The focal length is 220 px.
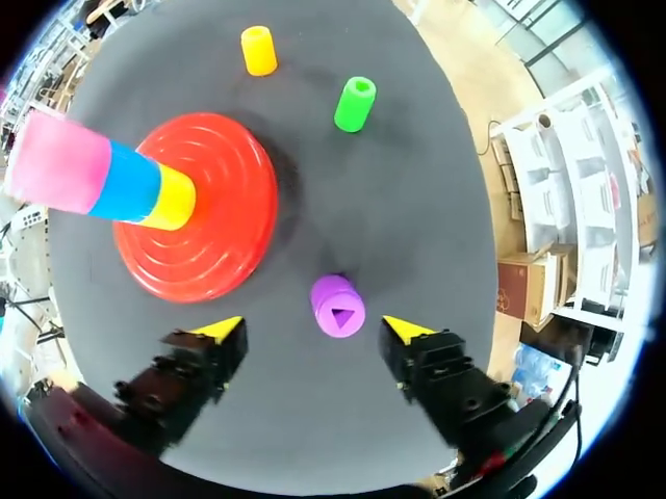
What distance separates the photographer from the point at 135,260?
0.478 ft

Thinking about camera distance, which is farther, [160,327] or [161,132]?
[160,327]

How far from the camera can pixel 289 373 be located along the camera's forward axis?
0.599ft

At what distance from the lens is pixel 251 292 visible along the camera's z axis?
0.590ft

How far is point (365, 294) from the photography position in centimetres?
18.4

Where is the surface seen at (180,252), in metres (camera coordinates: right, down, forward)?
(-0.113, 0.008, 0.152)

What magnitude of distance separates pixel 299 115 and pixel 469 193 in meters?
0.188

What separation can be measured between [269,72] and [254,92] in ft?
0.098

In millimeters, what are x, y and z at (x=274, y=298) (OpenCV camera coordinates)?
(-40, 48, 181)

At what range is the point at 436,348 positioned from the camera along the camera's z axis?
0.065 meters

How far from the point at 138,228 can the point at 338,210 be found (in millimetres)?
179

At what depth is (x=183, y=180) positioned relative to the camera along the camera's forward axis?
0.137 metres

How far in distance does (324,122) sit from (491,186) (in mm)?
1299

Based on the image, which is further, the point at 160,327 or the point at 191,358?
the point at 160,327

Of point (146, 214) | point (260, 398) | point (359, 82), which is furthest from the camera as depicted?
point (260, 398)

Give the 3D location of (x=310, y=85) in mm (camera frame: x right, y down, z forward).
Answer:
(-10, -157, 178)

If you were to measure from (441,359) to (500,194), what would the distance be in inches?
56.17

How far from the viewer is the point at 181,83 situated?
6.63 inches

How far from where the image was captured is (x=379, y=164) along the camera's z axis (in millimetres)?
183

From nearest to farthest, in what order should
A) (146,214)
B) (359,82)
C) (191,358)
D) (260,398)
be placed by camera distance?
(191,358) < (146,214) < (359,82) < (260,398)

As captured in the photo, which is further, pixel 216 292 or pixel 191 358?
pixel 216 292

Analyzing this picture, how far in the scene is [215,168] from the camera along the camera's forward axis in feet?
0.500

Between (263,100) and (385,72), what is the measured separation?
0.137m
